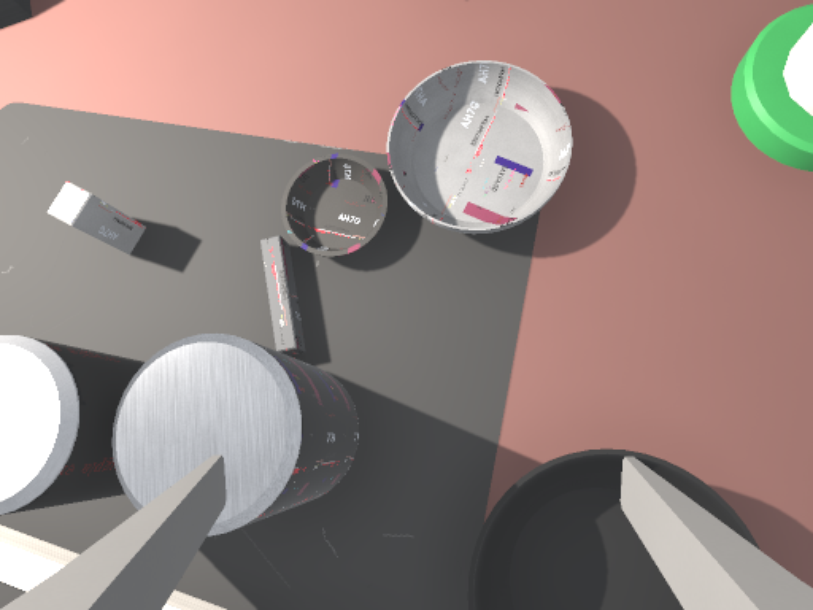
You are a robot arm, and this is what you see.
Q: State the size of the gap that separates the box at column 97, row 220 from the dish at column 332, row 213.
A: 4 inches
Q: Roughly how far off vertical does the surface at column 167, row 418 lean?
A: 90 deg
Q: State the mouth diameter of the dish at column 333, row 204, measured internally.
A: 2 inches
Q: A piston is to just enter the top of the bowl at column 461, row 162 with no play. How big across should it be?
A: 4 inches
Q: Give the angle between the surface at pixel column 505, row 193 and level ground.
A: 0 deg
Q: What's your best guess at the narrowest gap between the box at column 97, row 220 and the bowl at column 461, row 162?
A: 6 inches
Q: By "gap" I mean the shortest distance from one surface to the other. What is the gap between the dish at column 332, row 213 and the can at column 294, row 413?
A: 2 inches
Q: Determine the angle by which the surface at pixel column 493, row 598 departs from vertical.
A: 39 deg
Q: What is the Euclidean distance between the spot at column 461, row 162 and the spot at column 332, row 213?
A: 3 inches
